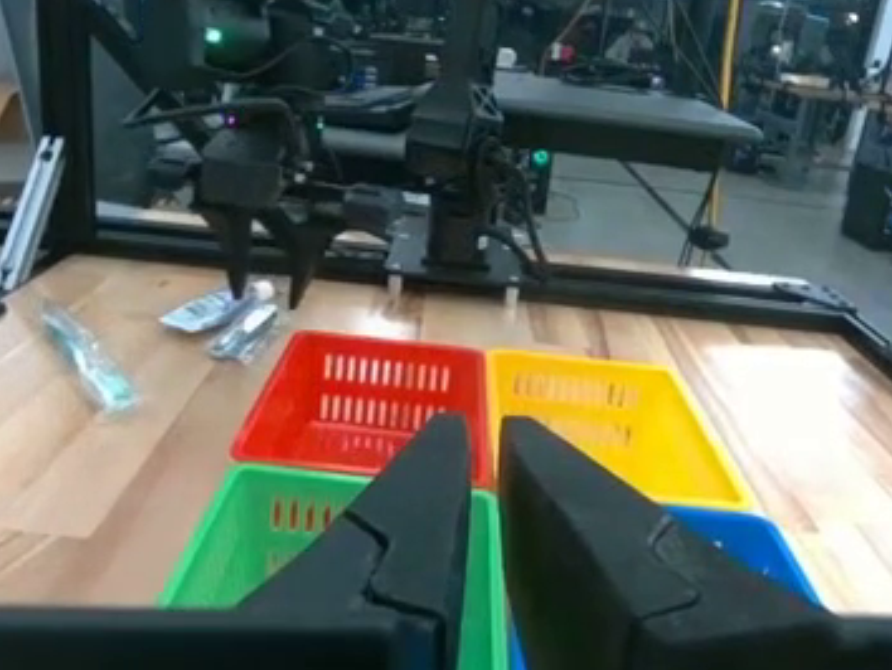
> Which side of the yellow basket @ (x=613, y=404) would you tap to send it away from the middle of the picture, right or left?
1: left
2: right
1
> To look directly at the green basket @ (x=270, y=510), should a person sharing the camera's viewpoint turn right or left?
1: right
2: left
2
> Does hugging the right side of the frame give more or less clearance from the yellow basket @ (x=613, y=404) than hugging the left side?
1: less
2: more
1
